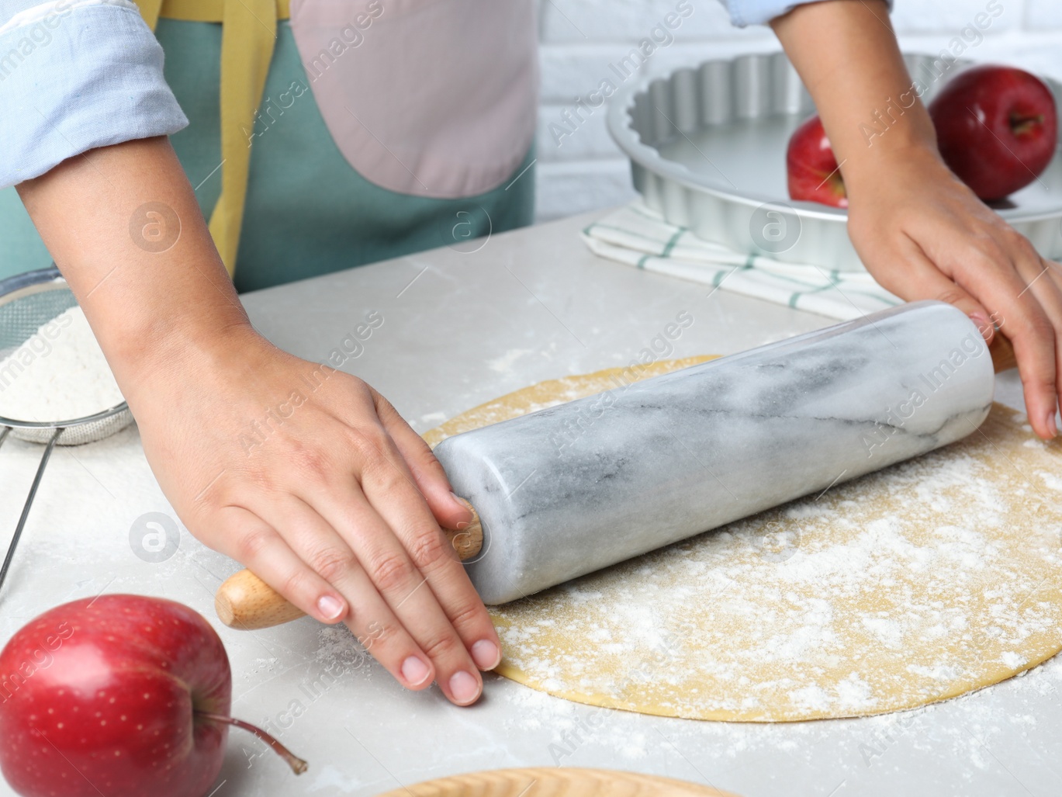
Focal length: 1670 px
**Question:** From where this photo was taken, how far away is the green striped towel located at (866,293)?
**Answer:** approx. 97.8 cm

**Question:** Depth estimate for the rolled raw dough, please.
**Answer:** approx. 72.1 cm

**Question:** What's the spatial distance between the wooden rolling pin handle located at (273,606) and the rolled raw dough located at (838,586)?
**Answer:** approx. 24.0 cm

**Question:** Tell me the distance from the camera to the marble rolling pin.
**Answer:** approx. 72.7 cm

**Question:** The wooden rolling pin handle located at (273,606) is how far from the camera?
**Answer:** approx. 64.6 cm

